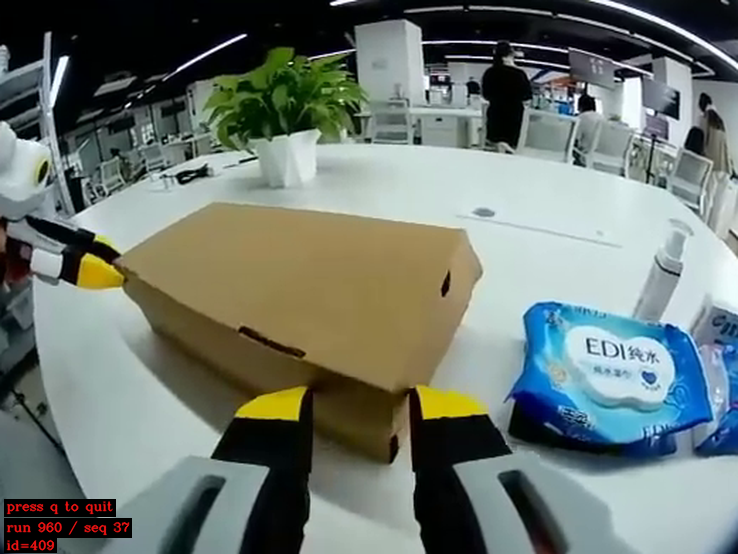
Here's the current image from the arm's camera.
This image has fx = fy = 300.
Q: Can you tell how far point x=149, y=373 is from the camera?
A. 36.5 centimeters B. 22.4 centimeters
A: B
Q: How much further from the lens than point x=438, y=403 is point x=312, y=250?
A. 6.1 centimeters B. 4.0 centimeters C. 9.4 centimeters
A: C
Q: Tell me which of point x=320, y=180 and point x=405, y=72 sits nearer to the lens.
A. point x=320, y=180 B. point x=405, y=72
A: A
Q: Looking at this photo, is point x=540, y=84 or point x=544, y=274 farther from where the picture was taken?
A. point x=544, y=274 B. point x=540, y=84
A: B
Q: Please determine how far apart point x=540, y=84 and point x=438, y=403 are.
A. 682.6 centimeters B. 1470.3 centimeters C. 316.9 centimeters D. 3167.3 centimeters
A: A
